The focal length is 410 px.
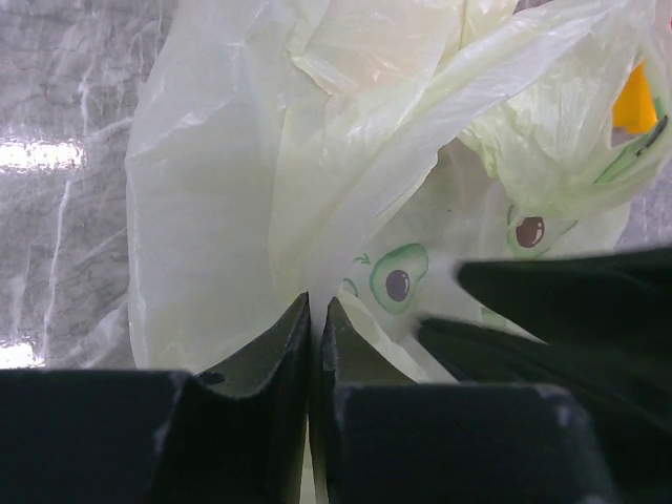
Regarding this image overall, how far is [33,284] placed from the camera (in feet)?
0.628

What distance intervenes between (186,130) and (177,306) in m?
0.079

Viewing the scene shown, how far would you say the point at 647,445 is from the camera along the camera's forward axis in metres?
0.110

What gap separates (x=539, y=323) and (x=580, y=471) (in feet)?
0.516

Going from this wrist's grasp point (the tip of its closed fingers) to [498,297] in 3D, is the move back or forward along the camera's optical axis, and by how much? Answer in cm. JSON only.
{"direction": "forward", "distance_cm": 2.8}

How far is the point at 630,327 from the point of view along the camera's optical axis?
5.85 inches

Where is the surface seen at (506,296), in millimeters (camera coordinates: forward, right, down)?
(174, 73, 18)

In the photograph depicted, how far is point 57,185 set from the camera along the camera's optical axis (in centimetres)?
19.1

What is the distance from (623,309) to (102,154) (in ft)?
0.764

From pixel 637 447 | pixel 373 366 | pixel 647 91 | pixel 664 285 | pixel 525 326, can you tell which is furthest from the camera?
pixel 647 91

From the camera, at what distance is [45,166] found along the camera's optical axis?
188 millimetres

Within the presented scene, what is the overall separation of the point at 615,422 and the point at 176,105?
0.647ft

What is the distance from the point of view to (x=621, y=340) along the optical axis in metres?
0.154

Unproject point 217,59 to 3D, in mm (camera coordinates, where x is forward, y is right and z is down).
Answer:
(179, -51, -86)

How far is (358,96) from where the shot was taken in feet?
0.593

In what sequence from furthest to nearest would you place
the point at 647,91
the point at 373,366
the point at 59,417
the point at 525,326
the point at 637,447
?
the point at 647,91, the point at 525,326, the point at 637,447, the point at 373,366, the point at 59,417

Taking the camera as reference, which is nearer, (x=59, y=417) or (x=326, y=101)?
(x=59, y=417)

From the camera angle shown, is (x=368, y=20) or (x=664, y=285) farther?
(x=368, y=20)

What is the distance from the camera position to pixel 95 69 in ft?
0.630

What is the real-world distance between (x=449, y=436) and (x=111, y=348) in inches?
8.74

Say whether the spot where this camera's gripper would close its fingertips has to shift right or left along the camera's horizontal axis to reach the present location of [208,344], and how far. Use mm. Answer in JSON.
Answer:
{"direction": "left", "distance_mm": 52}

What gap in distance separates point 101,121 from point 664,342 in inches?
9.99

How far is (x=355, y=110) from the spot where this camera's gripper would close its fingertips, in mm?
87

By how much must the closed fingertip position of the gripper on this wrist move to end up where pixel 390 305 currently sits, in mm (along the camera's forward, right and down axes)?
(99, 39, 13)

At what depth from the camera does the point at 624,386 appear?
10.9 cm

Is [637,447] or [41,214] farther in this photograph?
[41,214]

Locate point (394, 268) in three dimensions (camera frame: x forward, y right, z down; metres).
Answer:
(0.253, 0.037, 0.008)
